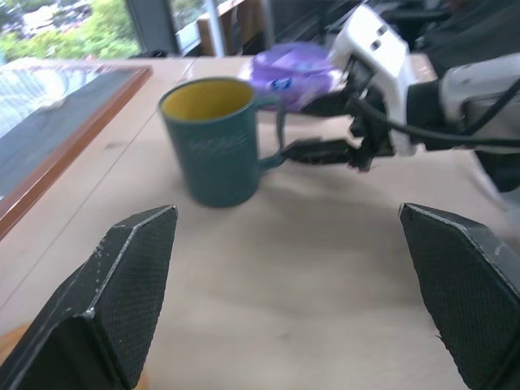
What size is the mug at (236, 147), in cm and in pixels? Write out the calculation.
Physical size ≈ 11.8 cm
Edge pixels: (211, 78), (253, 194)
Apparent size = √((253 − 211)² + (194 − 78)²) = 123 px
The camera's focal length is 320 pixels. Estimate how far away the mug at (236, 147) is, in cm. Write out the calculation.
Depth = focal length × physical size ÷ apparent size = 320 × 11.8 ÷ 123 = 30.7 cm
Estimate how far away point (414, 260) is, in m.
0.095
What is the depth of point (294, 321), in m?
0.231
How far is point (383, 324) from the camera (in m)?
0.224
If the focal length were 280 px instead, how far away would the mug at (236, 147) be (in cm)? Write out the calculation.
Depth = focal length × physical size ÷ apparent size = 280 × 11.8 ÷ 123 = 26.9 cm
